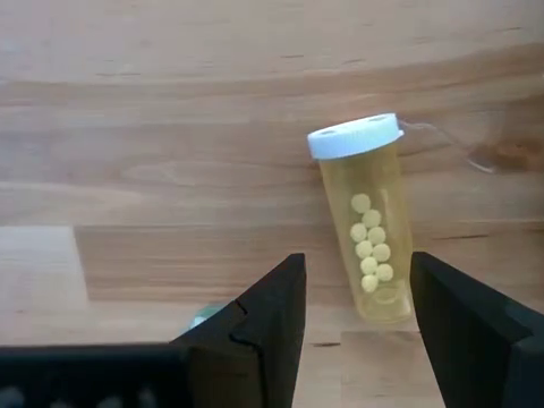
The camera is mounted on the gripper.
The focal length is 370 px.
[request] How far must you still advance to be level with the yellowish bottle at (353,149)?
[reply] 0.013 meters
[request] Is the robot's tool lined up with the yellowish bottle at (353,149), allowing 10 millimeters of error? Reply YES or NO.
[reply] NO
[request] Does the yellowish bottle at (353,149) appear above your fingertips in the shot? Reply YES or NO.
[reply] YES
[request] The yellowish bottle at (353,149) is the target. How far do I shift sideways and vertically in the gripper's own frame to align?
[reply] left by 0.003 meters, then up by 0.032 meters
